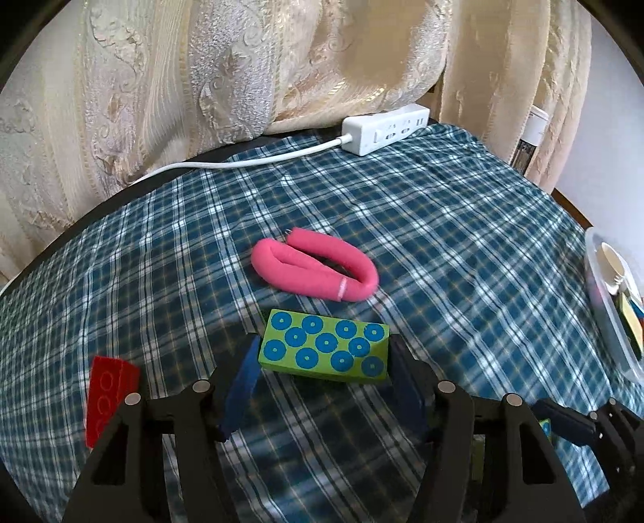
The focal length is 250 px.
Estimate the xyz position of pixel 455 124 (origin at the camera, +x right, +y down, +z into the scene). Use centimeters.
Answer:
(28.8, -32.5, 41.4)

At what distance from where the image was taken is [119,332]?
0.448 feet

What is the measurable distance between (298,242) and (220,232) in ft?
0.251

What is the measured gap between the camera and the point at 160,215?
0.216m

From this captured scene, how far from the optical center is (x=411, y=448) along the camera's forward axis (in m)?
0.100

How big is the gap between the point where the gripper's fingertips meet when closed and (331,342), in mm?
20

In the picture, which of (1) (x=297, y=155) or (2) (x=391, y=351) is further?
(1) (x=297, y=155)

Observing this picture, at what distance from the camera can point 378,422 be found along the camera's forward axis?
11.0cm

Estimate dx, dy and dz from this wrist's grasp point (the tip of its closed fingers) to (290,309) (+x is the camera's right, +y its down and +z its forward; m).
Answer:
(-0.020, -0.012, 0.022)

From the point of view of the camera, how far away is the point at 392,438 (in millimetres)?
104

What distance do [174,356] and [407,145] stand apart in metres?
0.351

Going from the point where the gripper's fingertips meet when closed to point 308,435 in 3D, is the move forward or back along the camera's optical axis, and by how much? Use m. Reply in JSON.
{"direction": "back", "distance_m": 0.024}

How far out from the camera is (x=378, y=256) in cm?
17.8

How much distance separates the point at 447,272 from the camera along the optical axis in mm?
168

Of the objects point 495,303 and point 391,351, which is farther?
point 495,303

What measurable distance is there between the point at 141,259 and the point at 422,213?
0.845 feet

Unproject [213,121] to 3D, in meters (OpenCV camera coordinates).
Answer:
(-0.129, -0.179, 0.233)

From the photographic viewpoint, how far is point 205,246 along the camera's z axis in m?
0.186

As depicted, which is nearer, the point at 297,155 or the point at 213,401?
the point at 213,401

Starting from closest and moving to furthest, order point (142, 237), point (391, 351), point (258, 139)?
point (391, 351) → point (142, 237) → point (258, 139)

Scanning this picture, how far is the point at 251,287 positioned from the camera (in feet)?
0.533

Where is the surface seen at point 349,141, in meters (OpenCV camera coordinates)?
(0.031, -0.153, 0.259)

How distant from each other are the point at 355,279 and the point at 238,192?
0.157 metres

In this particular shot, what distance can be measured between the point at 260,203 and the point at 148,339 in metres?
0.148

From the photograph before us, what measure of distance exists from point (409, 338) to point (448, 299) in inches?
1.67

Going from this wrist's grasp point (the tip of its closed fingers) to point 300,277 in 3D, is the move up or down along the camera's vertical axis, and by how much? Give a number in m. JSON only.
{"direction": "up", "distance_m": 0.032}

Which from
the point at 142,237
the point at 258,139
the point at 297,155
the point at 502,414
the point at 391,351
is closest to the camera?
the point at 502,414
